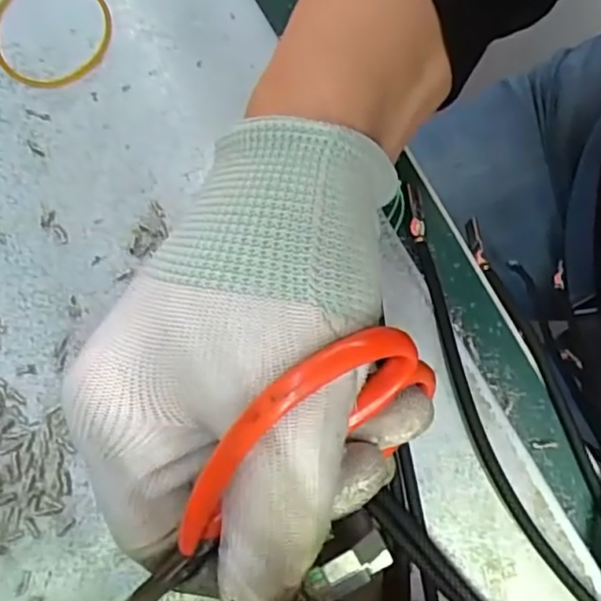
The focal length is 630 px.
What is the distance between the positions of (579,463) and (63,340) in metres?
0.187

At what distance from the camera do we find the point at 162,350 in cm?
14.2

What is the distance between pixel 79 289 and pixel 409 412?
0.420 feet

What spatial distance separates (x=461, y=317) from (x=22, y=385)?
0.159 m

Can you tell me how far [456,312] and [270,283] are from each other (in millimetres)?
112

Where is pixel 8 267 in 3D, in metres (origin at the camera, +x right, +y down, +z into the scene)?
(-0.106, -0.012, 0.227)

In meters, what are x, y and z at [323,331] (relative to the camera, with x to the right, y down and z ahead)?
(0.005, 0.007, 0.139)

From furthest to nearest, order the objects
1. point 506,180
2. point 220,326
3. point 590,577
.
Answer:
1. point 506,180
2. point 590,577
3. point 220,326

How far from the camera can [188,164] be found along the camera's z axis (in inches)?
8.99

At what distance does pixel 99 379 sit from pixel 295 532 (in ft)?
0.186

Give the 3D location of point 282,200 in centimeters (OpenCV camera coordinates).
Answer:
(-0.4, -2.3, 14.1)

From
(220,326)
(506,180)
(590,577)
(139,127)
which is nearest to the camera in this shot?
(220,326)

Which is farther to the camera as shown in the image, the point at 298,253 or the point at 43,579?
the point at 43,579

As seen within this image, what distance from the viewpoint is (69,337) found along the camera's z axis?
8.72 inches

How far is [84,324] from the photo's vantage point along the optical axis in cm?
22.2

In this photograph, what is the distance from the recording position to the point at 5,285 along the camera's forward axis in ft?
0.742

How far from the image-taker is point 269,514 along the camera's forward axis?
0.140m

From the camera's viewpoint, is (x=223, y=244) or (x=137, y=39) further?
(x=137, y=39)

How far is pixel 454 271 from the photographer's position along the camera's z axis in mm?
234

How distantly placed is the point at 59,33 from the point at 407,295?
166mm

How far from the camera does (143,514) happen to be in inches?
6.25

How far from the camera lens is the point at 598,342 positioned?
373 millimetres

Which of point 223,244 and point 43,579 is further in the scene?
point 43,579
